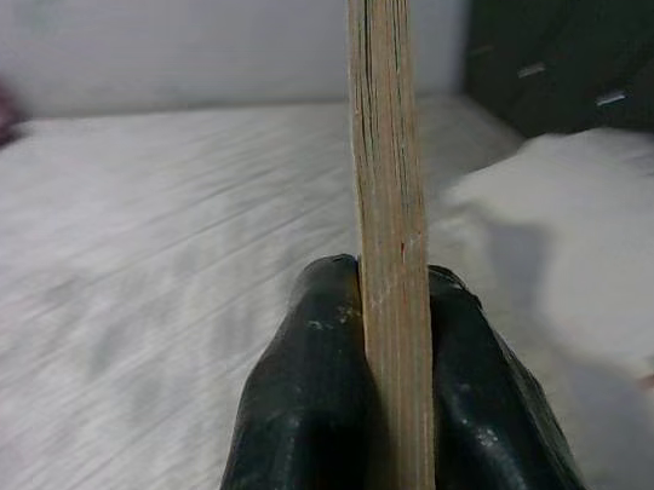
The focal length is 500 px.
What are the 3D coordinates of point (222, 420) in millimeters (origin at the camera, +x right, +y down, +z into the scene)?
(-107, 179, 508)

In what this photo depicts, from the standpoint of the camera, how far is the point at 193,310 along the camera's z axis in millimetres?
666

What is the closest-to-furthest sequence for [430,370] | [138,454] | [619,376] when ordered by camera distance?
[430,370] → [619,376] → [138,454]

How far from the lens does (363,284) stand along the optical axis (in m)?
0.07

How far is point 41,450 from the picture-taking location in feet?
1.61

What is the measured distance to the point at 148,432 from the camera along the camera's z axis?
0.50 metres

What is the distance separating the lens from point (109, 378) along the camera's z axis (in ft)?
1.86

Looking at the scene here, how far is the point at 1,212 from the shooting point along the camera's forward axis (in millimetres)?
942

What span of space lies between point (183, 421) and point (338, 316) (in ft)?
1.62

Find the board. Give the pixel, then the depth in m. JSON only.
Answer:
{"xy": [390, 265], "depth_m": 0.067}

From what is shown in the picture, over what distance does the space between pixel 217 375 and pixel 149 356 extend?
0.09 m

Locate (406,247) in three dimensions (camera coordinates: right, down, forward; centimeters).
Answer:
(1.1, 0.0, 6.8)

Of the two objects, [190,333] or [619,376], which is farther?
[190,333]

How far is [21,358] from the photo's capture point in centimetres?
60.4

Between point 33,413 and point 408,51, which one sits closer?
point 408,51

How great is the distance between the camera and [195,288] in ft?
2.32

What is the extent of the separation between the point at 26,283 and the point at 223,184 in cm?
39.2

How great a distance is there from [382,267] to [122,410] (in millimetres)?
538
